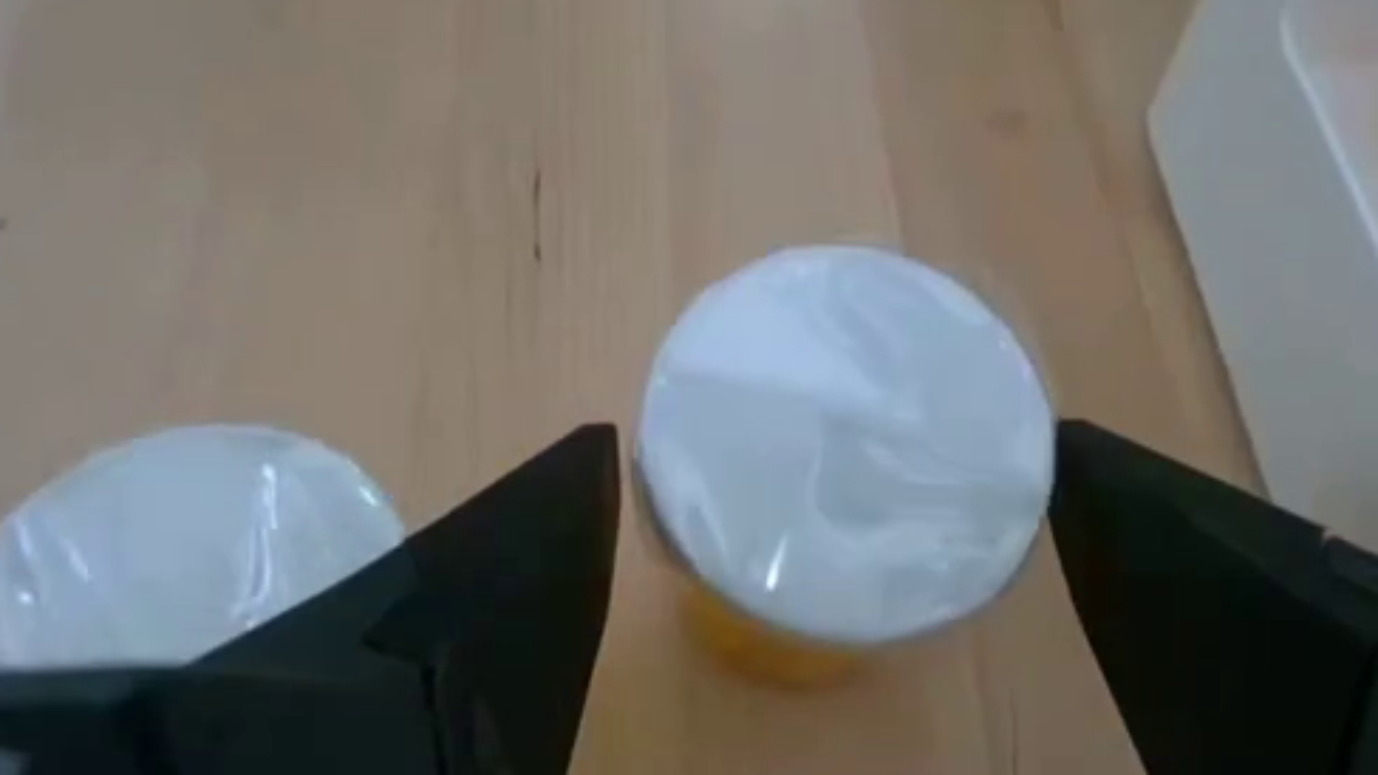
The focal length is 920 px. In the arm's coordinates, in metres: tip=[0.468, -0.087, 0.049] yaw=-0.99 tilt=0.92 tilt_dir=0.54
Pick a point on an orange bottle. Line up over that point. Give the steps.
Orange bottle: pixel (844, 462)
Spot straight below the gripper: (858, 470)
Error right in the image ≈ -0.005 m
Error up in the image ≈ -0.005 m
Image right, in the arm's axes = (cos(yaw), sin(yaw)) = (cos(-0.99), sin(-0.99)) = (0.549, -0.836)
Image up, in the arm's axes = (-sin(yaw), cos(yaw)) = (0.836, 0.549)
Move = error right · image right + error up · image up = -0.005 · (0.549, -0.836) + (-0.005) · (0.836, 0.549) = (-0.007, 0.001) m
New position = tip + move = (0.468, -0.087) + (-0.007, 0.001) = (0.461, -0.086) m
Distance to move = √((-0.007)² + 0.001²) = 0.007 m
Lined up before moving (within 0.02 m)? 0.007 < 0.02, so yes
